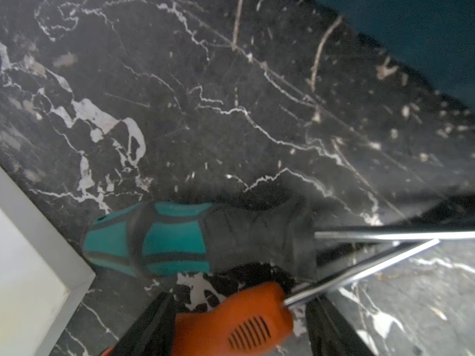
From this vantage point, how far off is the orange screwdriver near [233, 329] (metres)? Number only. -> 0.08
